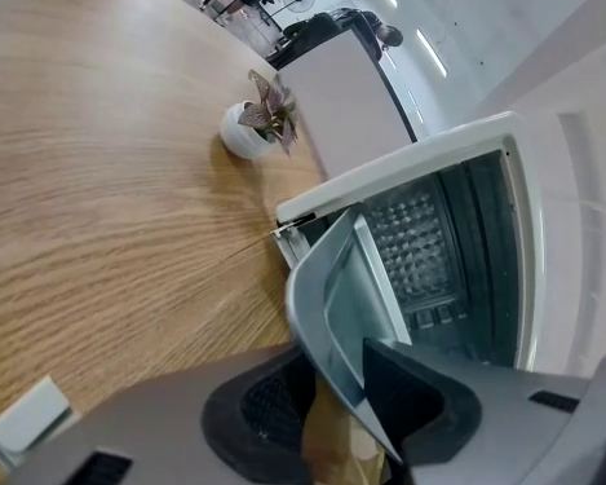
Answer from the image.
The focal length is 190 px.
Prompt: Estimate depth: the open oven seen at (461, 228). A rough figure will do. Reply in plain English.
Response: Its depth is about 28 cm.

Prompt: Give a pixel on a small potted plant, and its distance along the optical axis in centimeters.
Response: (257, 126), 15 cm

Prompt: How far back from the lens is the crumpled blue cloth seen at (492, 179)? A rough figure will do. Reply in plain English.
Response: I'd need a view that shows the crumpled blue cloth, and this one doesn't.

